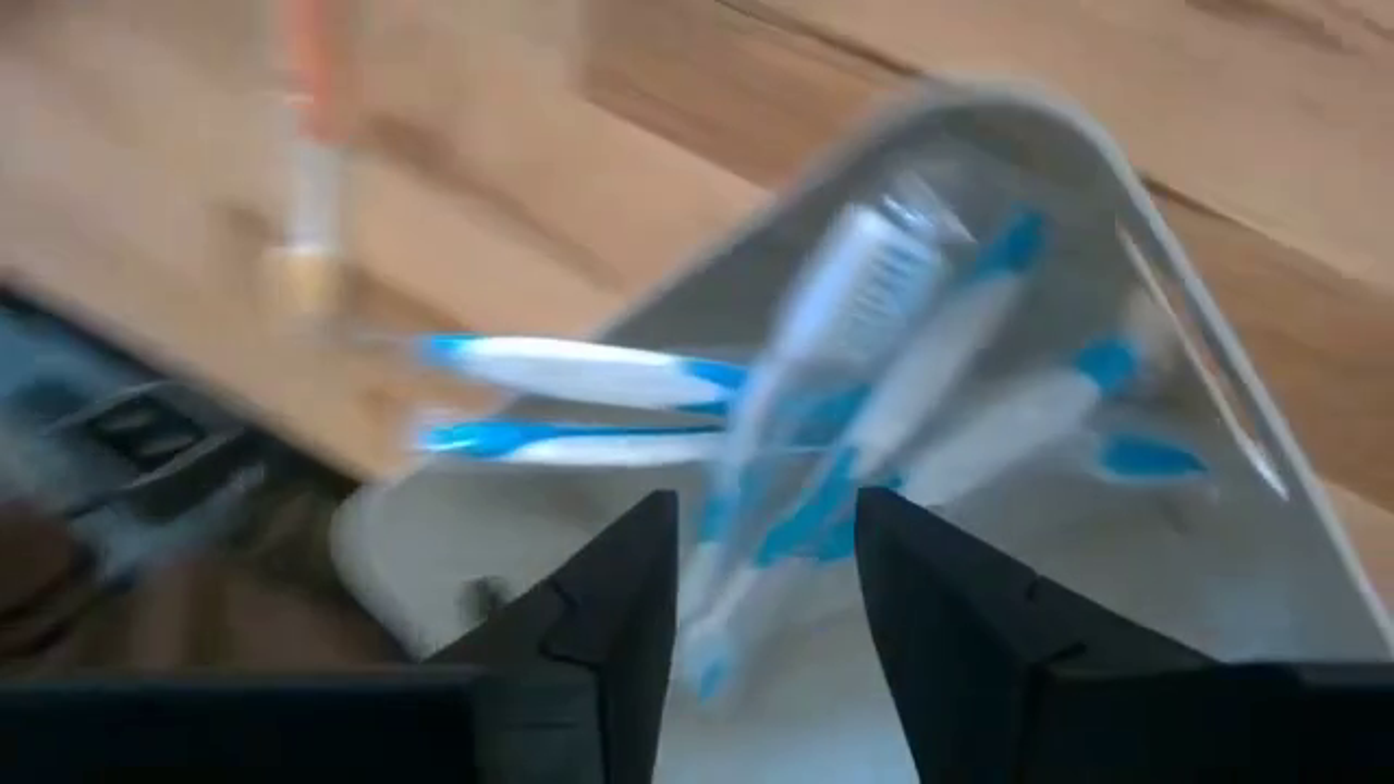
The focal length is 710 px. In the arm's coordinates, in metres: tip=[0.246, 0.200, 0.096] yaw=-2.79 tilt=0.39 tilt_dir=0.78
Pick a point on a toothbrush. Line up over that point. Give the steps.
Toothbrush: pixel (578, 371)
Spot straight below the gripper: (838, 381)
Gap right in the picture ≈ -0.059 m
Gap up in the picture ≈ -0.006 m
Picture right, in the arm's axes = (cos(yaw), sin(yaw)) = (cos(-2.79), sin(-2.79)) = (-0.939, -0.344)
Picture up, in the arm's axes = (-sin(yaw), cos(yaw)) = (0.344, -0.939)
Move = gap right × picture right + gap up × picture up = -0.059 × (-0.939, -0.344) + (-0.006) × (0.344, -0.939) = (0.053, 0.026) m
Goal = tip + move = (0.246, 0.200) + (0.053, 0.026) = (0.299, 0.226) m
Length of the move = √(0.053² + 0.026²) = 0.059 m
Already lined up (within 0.02 m)? 0.059 ≥ 0.02, so no
